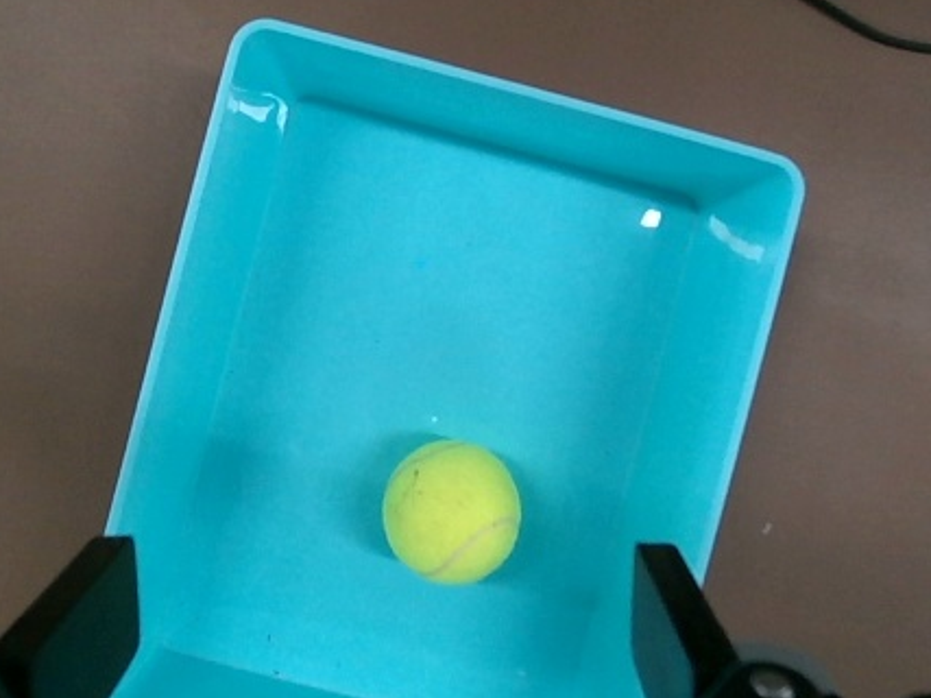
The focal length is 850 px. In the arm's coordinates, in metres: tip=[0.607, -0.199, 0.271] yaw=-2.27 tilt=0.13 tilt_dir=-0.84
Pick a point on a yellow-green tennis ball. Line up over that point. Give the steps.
Yellow-green tennis ball: pixel (450, 496)
Where the gripper would land: (413, 379)
Offset right in the image ≈ 0.017 m
Offset up in the image ≈ -0.046 m
Image right, in the arm's axes = (cos(yaw), sin(yaw)) = (cos(-2.27), sin(-2.27)) = (-0.644, -0.765)
Image up, in the arm's axes = (-sin(yaw), cos(yaw)) = (0.765, -0.644)
Move = offset right · image right + offset up · image up = 0.017 · (-0.644, -0.765) + (-0.046) · (0.765, -0.644) = (-0.046, 0.017) m
Goal = tip + move = (0.607, -0.199) + (-0.046, 0.017) = (0.561, -0.182) m
Distance to move = √((-0.046)² + 0.017²) = 0.049 m
Already lined up (within 0.02 m)? 0.049 ≥ 0.02, so no
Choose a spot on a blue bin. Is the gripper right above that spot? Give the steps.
Blue bin: pixel (430, 249)
Where the gripper would land: (413, 379)
Offset right in the image ≈ 0.011 m
Offset up in the image ≈ 0.066 m
Image right, in the arm's axes = (cos(yaw), sin(yaw)) = (cos(-2.27), sin(-2.27)) = (-0.644, -0.765)
Image up, in the arm's axes = (-sin(yaw), cos(yaw)) = (0.765, -0.644)
Move = offset right · image right + offset up · image up = 0.011 · (-0.644, -0.765) + 0.066 · (0.765, -0.644) = (0.043, -0.051) m
Goal = tip + move = (0.607, -0.199) + (0.043, -0.051) = (0.650, -0.250) m
Distance to move = √(0.043² + (-0.051)²) = 0.067 m
Lined up (within 0.02 m)? 0.067 ≥ 0.02, so no
